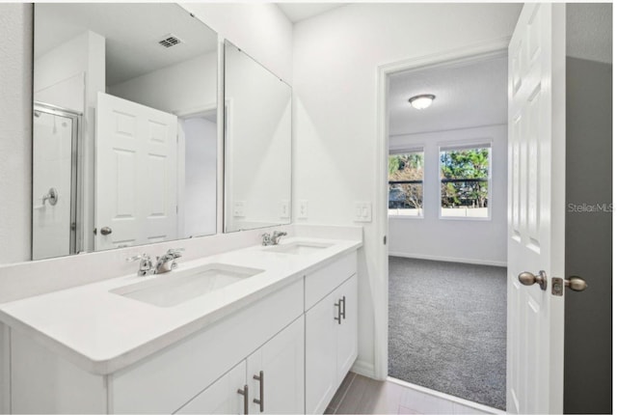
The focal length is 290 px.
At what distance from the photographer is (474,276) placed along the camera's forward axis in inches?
167

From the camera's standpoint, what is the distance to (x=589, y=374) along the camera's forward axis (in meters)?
1.15

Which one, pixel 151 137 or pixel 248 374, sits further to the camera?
pixel 151 137

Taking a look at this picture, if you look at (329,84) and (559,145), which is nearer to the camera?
(559,145)

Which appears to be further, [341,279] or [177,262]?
[341,279]

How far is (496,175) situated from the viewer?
4.90 metres

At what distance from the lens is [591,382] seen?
114cm

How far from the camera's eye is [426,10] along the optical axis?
174 cm

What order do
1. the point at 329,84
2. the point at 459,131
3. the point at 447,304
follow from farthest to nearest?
the point at 459,131 → the point at 447,304 → the point at 329,84

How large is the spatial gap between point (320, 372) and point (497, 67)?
10.4 feet

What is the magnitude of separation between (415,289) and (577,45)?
9.84 feet

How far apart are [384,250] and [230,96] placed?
1327mm

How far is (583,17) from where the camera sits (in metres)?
1.16

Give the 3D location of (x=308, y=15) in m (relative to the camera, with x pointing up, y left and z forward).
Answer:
(1.39, 0.00, 2.09)

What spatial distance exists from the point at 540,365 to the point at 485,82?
3125mm

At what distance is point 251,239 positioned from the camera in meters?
1.77

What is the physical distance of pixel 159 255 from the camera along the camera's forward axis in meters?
1.23

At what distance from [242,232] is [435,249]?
4.66m

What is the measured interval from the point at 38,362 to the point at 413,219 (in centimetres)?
560

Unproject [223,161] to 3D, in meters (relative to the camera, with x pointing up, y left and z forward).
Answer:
(0.26, 0.48, 1.62)

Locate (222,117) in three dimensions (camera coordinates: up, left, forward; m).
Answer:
(0.50, 0.48, 1.60)

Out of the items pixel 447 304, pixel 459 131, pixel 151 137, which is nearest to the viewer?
pixel 151 137

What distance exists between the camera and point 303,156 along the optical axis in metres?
2.13
